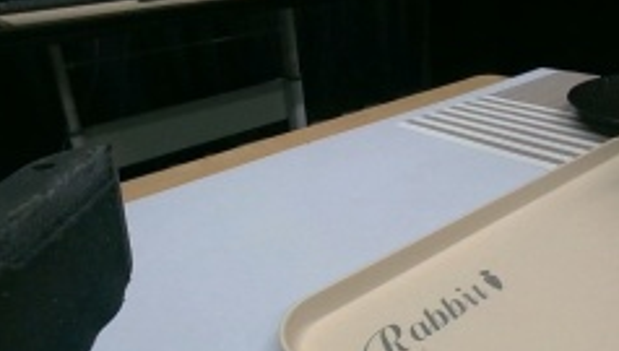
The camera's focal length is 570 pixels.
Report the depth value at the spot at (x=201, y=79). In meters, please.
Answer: 2.11 m
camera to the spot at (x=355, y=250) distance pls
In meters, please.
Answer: 0.37 m
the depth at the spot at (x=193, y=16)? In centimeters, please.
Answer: 132 cm
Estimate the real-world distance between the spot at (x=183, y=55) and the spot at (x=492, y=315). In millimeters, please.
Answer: 1910 mm
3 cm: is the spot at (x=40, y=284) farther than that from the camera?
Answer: yes
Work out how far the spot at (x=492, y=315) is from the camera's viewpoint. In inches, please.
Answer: 11 in
